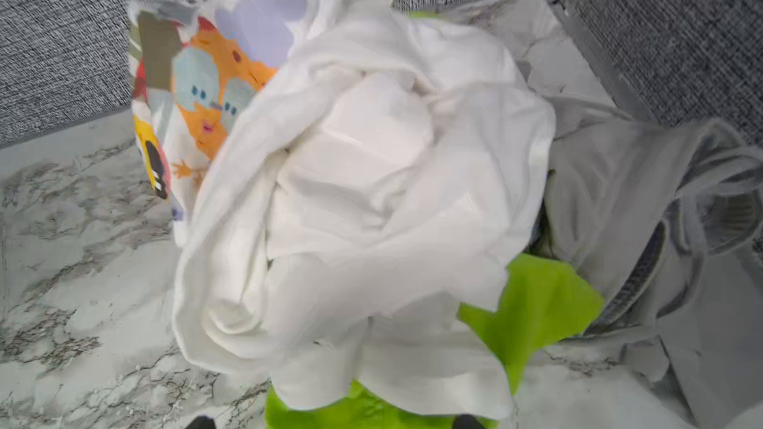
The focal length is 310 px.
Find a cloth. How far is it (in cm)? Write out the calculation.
Pixel: (367, 200)
Edges: (204, 179), (531, 228)
Apparent size = √((531 - 204)² + (228 - 179)²) = 331 px
Actual size ≈ 15.1 cm
Depth = focal length · actual size / apparent size = 310 · 15.1 / 331 = 14.1 cm
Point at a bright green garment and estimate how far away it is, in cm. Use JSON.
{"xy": [548, 307], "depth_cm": 20.8}
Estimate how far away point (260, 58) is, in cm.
16.9
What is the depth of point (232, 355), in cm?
15.6
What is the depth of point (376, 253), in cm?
14.1
